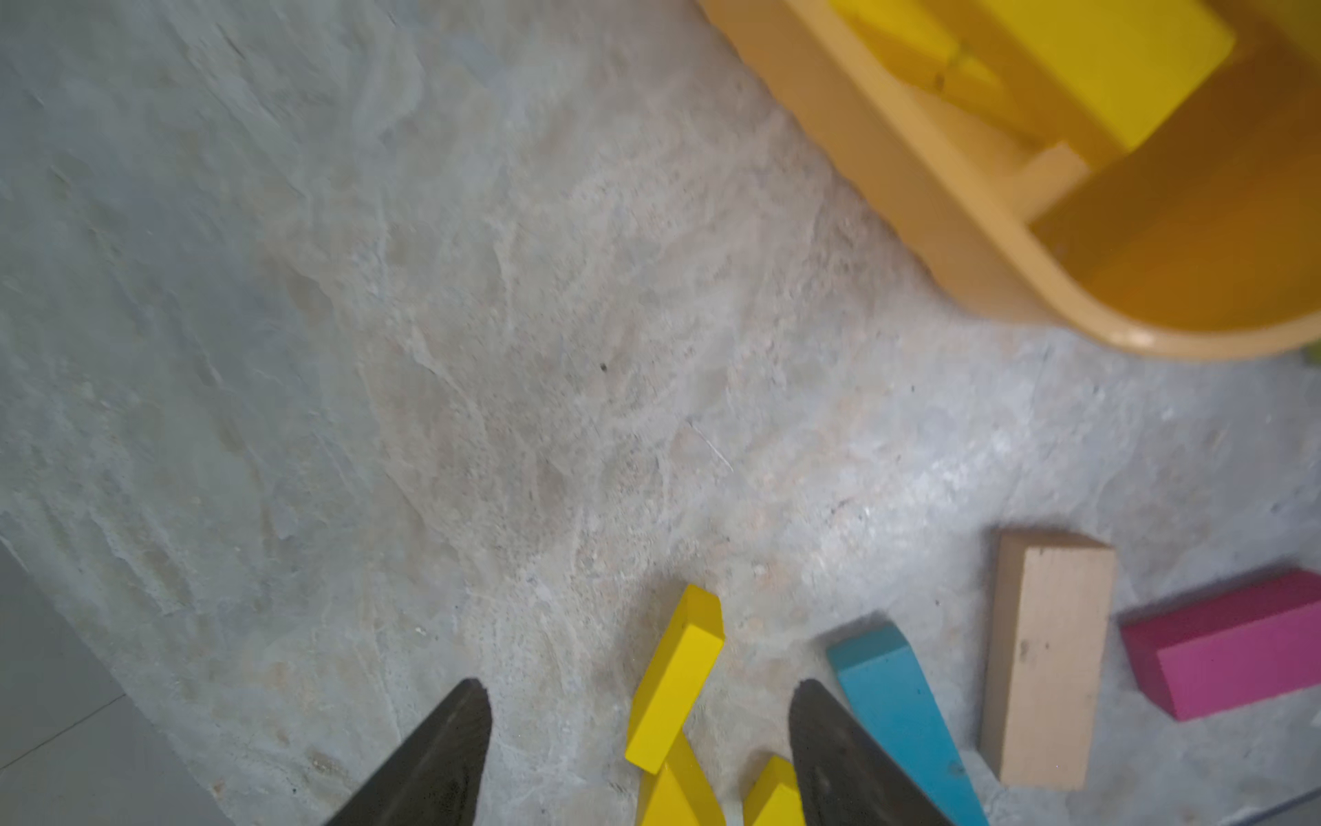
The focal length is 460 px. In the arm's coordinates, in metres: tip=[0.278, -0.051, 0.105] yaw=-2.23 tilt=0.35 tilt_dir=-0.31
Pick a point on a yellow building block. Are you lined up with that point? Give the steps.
Yellow building block: pixel (690, 646)
Going straight down, the gripper lands at: (672, 530)
Gap right in the picture: about 0.008 m
Gap up in the picture: about -0.029 m
Picture right, in the arm's axes = (cos(yaw), sin(yaw)) = (cos(-2.23), sin(-2.23)) = (-0.612, -0.790)
Picture up, in the arm's axes = (-sin(yaw), cos(yaw)) = (0.790, -0.612)
Move = gap right * picture right + gap up * picture up = 0.008 * (-0.612, -0.790) + (-0.029) * (0.790, -0.612) = (-0.028, 0.011) m
Target = tip + move = (0.278, -0.051) + (-0.028, 0.011) = (0.250, -0.040) m
Distance to move = sqrt((-0.028)^2 + 0.011^2) = 0.030 m
Lined up (within 0.02 m)? 0.030 >= 0.02, so no
